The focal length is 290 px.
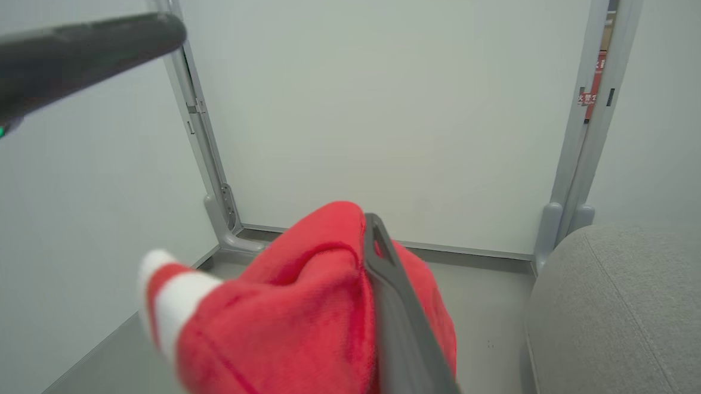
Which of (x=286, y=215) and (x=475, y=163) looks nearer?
(x=475, y=163)

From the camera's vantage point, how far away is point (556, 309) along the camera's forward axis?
404 mm

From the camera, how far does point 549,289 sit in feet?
1.444

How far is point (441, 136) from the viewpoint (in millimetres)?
709

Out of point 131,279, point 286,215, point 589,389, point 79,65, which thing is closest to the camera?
point 79,65

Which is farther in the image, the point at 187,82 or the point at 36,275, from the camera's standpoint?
the point at 187,82

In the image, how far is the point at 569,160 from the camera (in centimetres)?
64.8

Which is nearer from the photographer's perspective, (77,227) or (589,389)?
(589,389)

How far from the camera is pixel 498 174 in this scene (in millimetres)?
707

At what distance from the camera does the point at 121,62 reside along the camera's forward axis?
0.086 metres

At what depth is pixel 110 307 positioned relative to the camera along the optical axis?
627 millimetres

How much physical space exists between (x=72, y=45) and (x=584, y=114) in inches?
30.89

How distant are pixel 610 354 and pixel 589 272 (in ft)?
0.382

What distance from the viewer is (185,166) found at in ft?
2.584

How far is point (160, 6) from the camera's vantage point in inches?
26.51

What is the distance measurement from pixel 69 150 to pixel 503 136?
895 millimetres

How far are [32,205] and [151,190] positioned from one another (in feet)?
0.754

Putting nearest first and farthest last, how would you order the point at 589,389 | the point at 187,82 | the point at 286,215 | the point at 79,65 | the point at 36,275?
the point at 79,65, the point at 589,389, the point at 36,275, the point at 187,82, the point at 286,215

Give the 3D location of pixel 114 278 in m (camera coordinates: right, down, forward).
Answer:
(-0.525, 0.181, 0.631)

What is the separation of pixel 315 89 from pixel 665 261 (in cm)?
71.8

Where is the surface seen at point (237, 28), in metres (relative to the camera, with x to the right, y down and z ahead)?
(-0.293, -0.435, 0.743)

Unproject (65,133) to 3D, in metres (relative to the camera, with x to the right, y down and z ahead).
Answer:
(-0.536, -0.119, 0.526)

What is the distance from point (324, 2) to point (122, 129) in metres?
0.530
